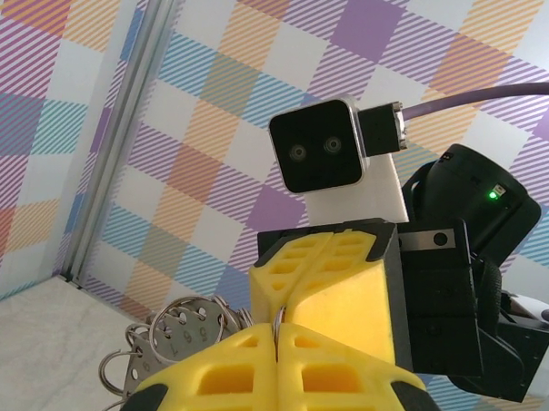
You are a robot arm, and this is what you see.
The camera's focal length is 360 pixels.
**Question:** Say whether the point at column 254, row 337 sits closer to the lens than the point at column 40, row 404 does.
**Answer:** Yep.

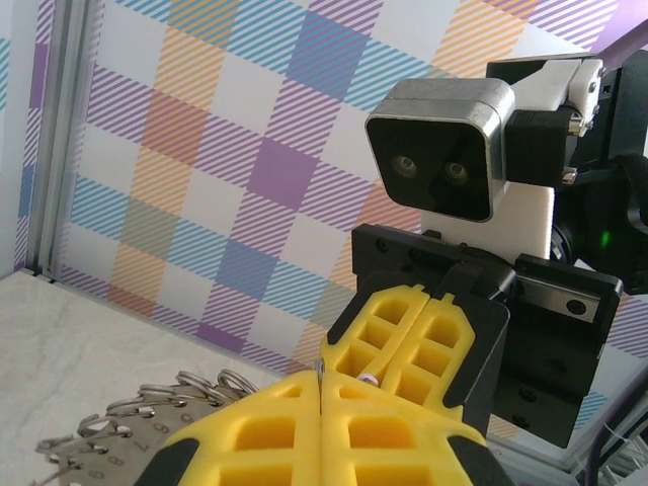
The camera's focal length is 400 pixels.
**Question:** Say whether the point at column 530, row 191 sits closer to the lens than the point at column 452, row 67 does.
**Answer:** Yep.

